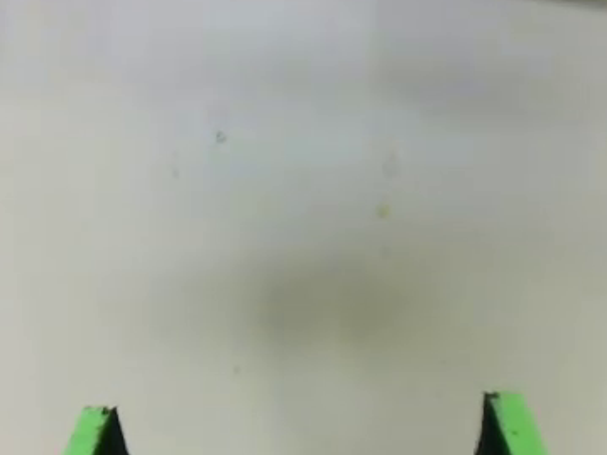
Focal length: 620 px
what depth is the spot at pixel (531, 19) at About 26.4 cm.
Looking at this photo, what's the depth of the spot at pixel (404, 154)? Around 27.2 cm.
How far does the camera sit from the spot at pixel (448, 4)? Around 26.4 cm.
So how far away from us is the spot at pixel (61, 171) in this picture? That's 28.5 cm.
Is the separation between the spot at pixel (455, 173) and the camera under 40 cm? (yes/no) Yes
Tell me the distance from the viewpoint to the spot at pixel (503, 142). Around 26.8 cm.
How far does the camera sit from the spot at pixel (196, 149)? That's 27.9 cm.
